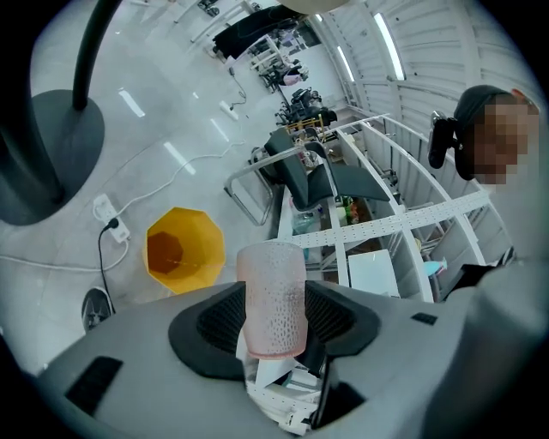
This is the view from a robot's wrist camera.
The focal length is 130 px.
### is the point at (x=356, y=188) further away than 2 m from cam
no

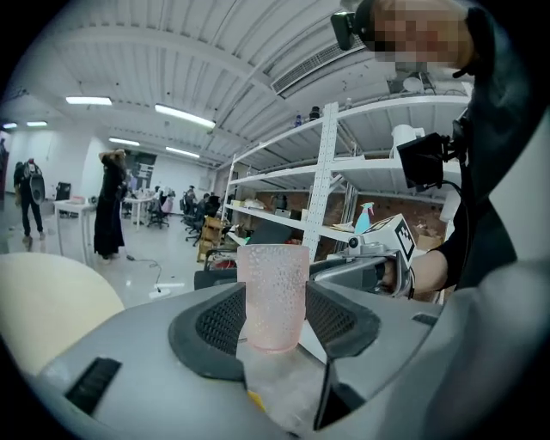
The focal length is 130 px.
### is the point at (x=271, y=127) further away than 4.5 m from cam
no

